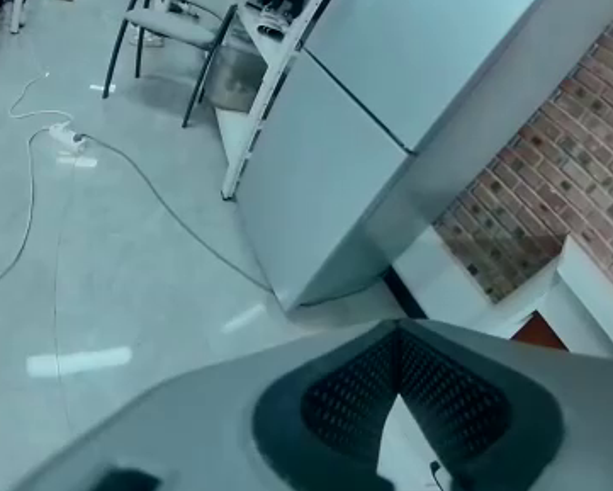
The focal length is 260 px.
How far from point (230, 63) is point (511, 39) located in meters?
1.227

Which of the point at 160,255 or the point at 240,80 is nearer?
the point at 160,255

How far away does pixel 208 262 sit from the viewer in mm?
915

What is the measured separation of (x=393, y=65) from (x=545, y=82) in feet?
1.619

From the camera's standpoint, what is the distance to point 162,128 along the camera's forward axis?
3.880ft

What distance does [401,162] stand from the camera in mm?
438

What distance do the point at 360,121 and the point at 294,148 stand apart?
0.252 m

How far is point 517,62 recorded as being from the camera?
11.82 inches

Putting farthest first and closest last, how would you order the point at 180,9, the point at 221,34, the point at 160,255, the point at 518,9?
the point at 180,9 > the point at 221,34 > the point at 160,255 > the point at 518,9

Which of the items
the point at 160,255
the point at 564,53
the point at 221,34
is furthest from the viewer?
the point at 221,34

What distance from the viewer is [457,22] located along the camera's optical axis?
0.938 ft

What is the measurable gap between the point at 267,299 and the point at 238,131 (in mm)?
747

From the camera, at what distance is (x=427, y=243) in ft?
3.297

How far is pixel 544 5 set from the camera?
0.186 m

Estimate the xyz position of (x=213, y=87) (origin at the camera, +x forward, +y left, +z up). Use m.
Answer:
(1.137, 0.500, 0.737)

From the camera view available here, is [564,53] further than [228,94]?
No

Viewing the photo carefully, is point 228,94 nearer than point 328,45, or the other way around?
point 328,45

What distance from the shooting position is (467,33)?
278 mm

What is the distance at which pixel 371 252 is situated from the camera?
2.599ft

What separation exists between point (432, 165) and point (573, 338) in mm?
444

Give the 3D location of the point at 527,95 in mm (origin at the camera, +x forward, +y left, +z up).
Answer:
(429, -565, 389)

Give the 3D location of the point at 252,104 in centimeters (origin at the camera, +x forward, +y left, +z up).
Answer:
(120.2, 30.6, 68.8)

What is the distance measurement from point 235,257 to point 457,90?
868mm
